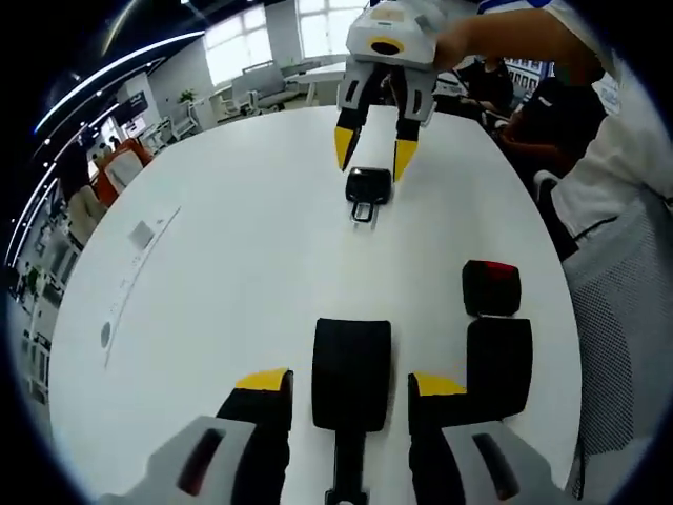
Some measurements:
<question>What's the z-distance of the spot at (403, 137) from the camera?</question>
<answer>~18.7 centimeters</answer>
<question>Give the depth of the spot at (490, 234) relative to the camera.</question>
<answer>~21.2 centimeters</answer>
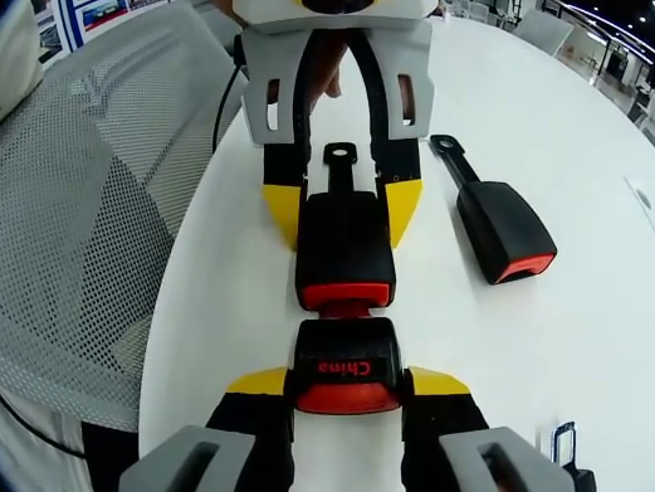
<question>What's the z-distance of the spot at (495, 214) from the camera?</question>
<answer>~14.4 centimeters</answer>
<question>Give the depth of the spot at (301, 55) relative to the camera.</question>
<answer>~10.2 centimeters</answer>
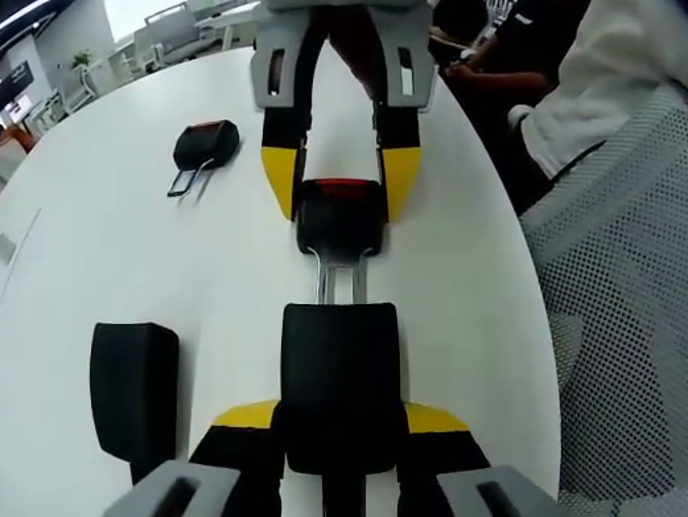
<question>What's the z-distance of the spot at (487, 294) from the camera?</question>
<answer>~15.3 centimeters</answer>
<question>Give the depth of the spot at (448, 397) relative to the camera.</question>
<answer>~12.2 centimeters</answer>
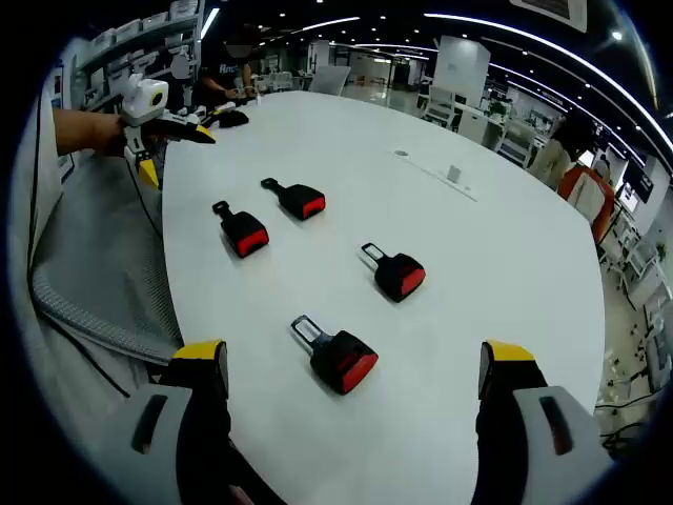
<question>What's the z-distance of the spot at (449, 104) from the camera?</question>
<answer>~241.8 centimeters</answer>
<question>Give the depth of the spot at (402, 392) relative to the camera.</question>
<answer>~18.9 centimeters</answer>
